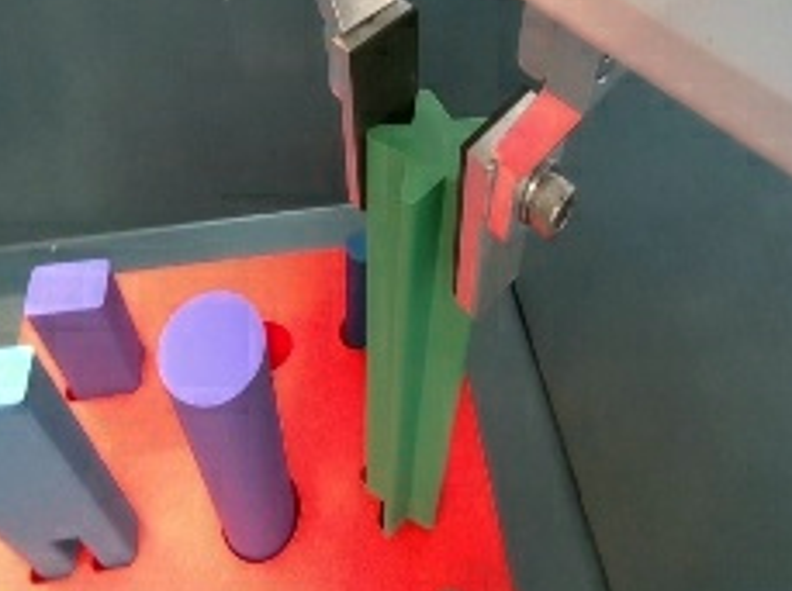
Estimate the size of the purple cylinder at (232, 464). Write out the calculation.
Actual size ≈ 10.1 cm
Opposite edges: (202, 294), (250, 559)
Size in the image = √((250 − 202)² + (559 − 294)²) = 269 px
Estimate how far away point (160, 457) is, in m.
0.255
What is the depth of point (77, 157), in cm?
34.6
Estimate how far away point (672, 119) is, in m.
0.322
